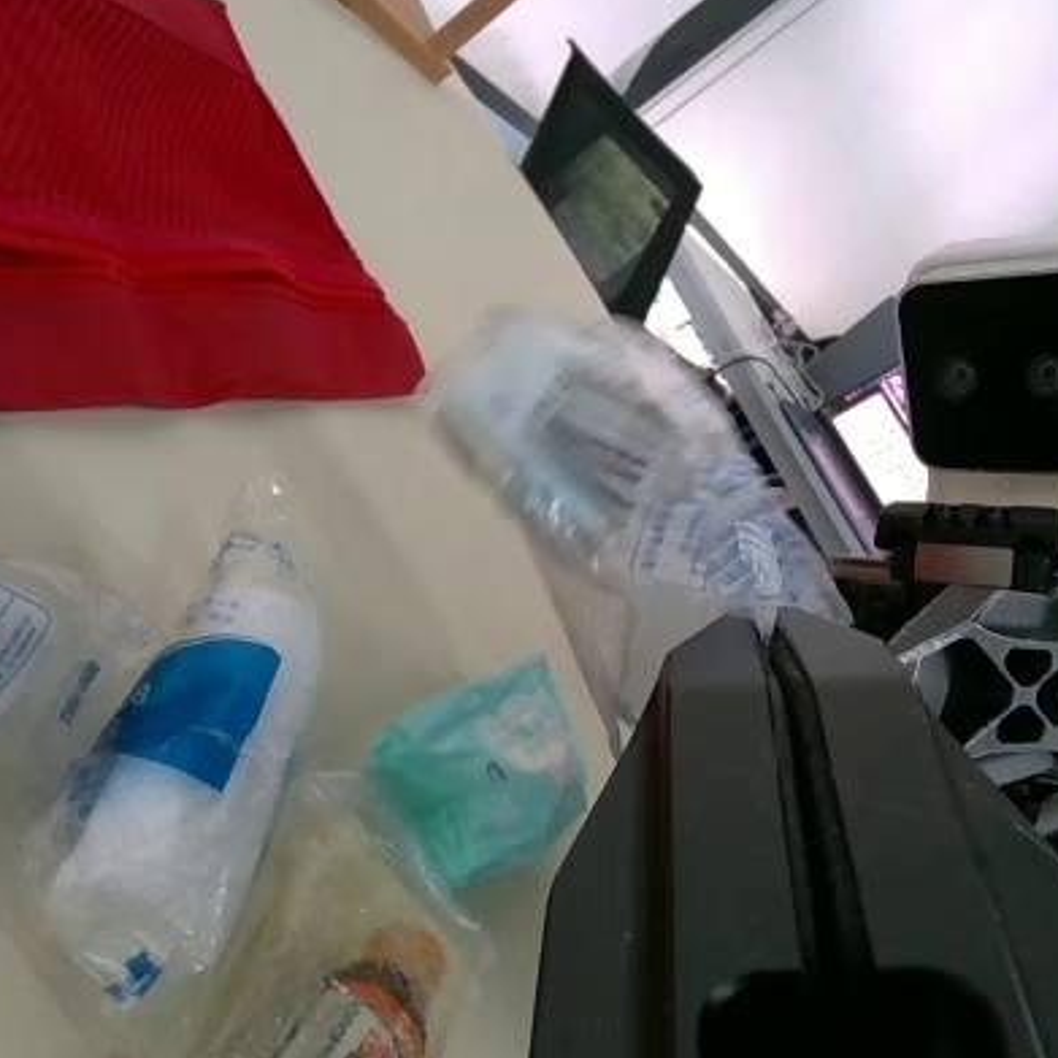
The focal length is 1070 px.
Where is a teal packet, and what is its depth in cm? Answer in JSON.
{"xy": [480, 769], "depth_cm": 25.4}
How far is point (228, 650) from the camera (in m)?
0.204
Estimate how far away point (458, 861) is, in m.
0.242
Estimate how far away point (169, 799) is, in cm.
17.8
